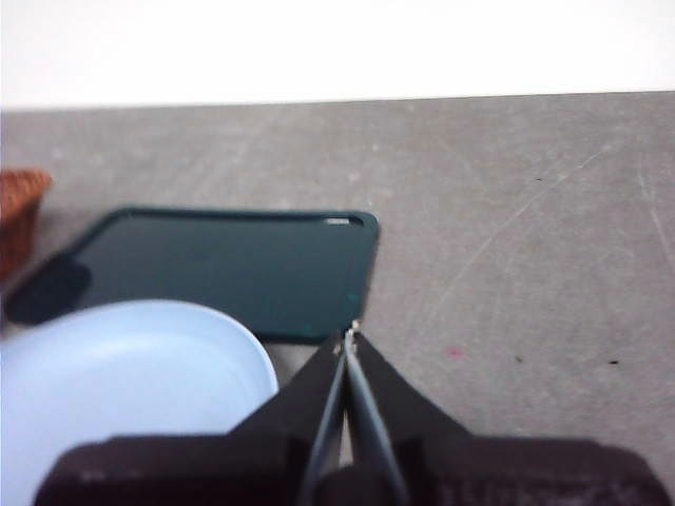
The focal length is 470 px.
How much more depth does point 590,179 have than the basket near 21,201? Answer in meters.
0.094 m
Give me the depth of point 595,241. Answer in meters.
0.381 m
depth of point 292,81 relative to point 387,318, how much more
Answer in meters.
0.418 m
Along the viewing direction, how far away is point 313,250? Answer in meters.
0.390 m
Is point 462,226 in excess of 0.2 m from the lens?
yes
